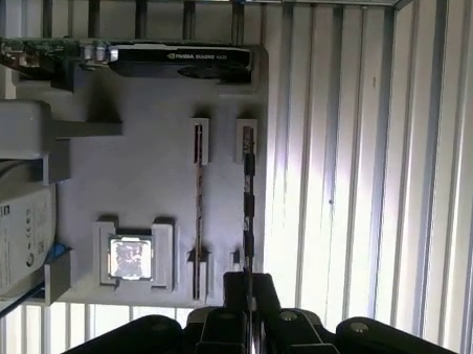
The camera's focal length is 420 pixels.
Prompt: open gripper how much for the square processor chip at (131, 255)?
Response: About 0.034 m

Prompt: What is the distance between the camera and the square processor chip at (131, 255)?
Response: About 0.329 m

